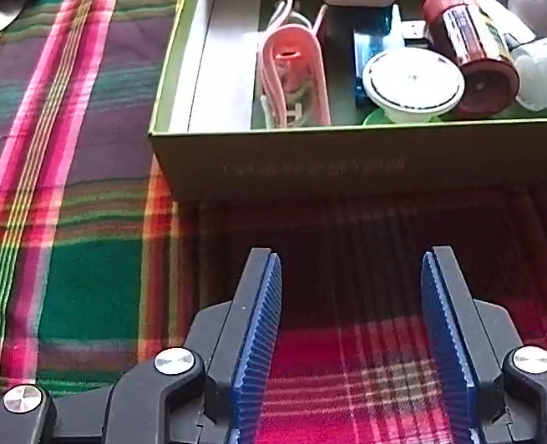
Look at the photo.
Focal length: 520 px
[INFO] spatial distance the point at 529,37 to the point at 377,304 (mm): 134
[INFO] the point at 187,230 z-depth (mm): 179
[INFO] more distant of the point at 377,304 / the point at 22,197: point at 22,197
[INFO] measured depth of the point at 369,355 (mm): 150
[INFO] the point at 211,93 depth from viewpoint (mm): 211
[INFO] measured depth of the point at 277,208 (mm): 180
